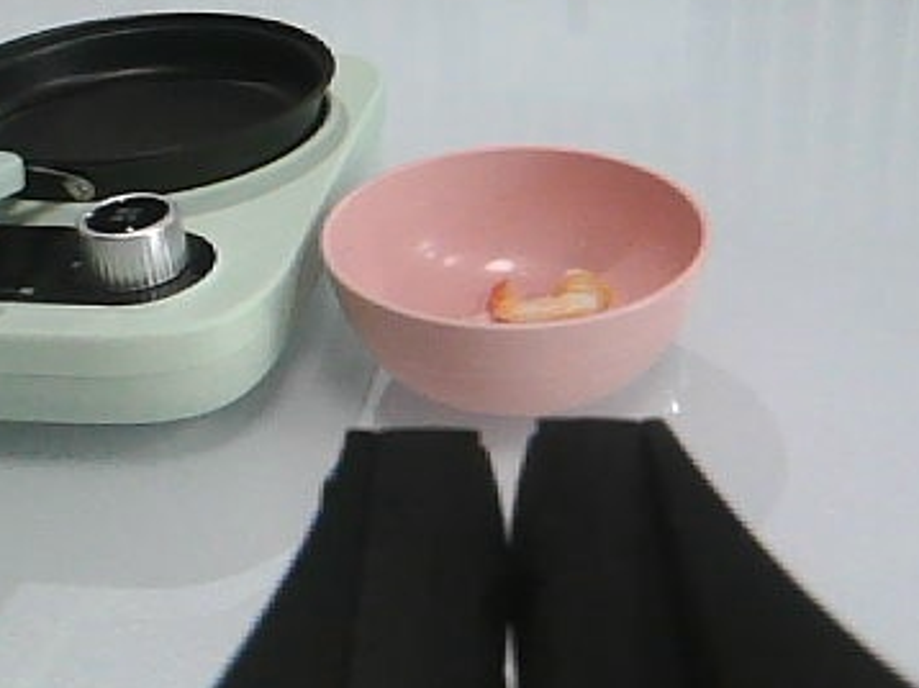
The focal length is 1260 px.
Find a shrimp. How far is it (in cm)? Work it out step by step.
Position in the image: (584, 293)
Edges: (488, 307), (610, 288)
Size in the image = √((610 - 488)² + (307 - 288)²) = 123 px
Actual size ≈ 4.5 cm
Distance from the camera = focal length × actual size / size in the image = 1260 × 4.5 / 123 = 46.1 cm
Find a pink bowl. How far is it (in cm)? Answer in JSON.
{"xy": [419, 242], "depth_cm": 47.1}
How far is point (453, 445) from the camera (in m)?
0.108
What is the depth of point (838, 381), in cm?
44.6
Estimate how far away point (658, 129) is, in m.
0.653
